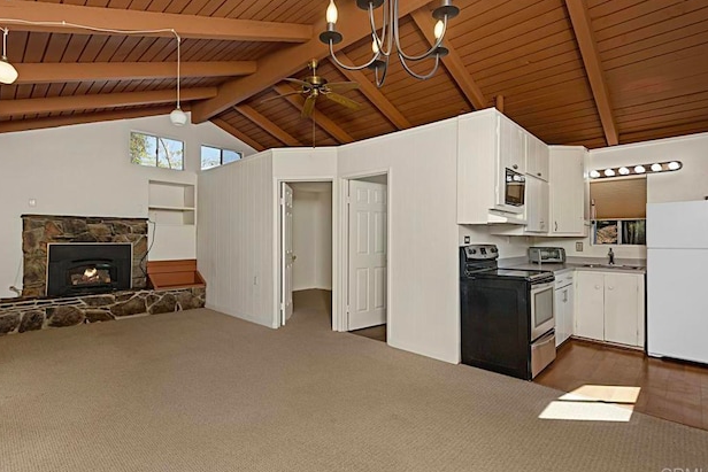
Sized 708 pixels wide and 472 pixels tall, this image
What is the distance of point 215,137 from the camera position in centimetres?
785

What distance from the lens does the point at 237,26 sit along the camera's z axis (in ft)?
13.0

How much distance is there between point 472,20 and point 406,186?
1794mm

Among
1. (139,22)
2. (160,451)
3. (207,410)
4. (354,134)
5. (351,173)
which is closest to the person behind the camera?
(160,451)

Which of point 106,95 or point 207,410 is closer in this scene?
point 207,410

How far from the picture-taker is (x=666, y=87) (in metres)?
4.12

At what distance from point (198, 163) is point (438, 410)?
21.1ft

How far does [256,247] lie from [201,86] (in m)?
2.82

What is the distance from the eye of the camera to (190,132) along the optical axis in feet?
24.4

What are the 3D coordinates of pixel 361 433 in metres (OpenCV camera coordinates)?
(0.05, 1.29, 2.55)

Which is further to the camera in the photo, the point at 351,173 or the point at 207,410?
the point at 351,173

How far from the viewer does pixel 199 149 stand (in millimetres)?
7551

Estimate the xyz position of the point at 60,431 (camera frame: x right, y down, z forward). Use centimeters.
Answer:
(-194, 129, 257)

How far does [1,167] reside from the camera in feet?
18.1

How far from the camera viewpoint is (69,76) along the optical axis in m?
4.25

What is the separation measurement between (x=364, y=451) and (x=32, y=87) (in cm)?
552

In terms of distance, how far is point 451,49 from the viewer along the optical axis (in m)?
4.40

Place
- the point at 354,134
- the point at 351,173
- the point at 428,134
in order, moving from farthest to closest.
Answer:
the point at 354,134 > the point at 351,173 > the point at 428,134

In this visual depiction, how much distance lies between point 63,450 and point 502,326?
135 inches

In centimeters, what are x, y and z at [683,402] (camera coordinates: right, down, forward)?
(259, 131, 308)

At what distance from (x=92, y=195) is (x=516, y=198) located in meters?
6.33

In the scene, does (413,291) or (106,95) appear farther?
(106,95)

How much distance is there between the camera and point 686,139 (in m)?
4.70
